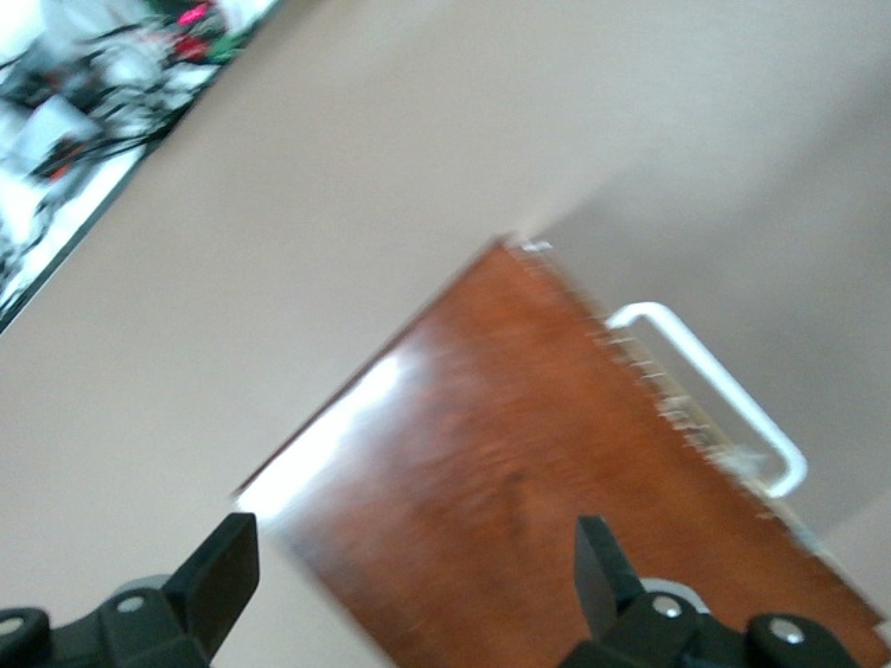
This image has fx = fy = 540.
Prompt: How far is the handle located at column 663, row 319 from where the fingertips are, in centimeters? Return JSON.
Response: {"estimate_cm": 42.1}

